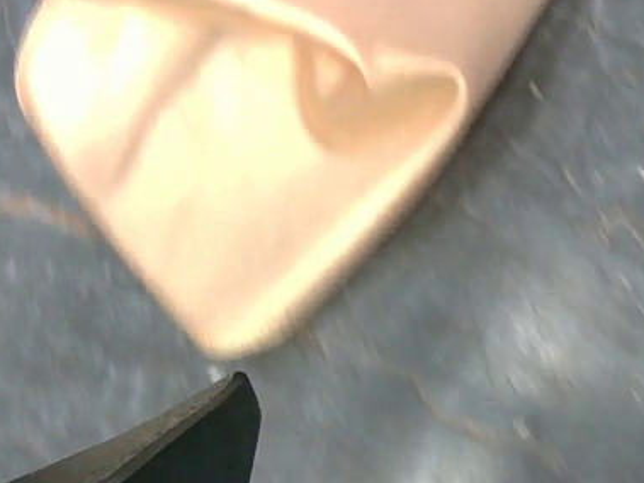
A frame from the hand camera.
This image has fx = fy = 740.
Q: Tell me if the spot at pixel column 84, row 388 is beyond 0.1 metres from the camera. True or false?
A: true
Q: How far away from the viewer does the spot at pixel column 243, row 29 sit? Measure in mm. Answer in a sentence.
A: The spot at pixel column 243, row 29 sits 237 millimetres from the camera.
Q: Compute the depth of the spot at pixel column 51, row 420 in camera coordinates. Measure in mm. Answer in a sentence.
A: The depth of the spot at pixel column 51, row 420 is 285 millimetres.
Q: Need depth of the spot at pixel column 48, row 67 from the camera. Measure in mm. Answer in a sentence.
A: Measured from the camera, the spot at pixel column 48, row 67 is 294 millimetres away.
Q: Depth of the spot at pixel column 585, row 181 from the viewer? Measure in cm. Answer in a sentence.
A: Looking through the camera, the spot at pixel column 585, row 181 is about 19 centimetres away.
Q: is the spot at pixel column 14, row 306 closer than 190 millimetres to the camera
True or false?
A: false
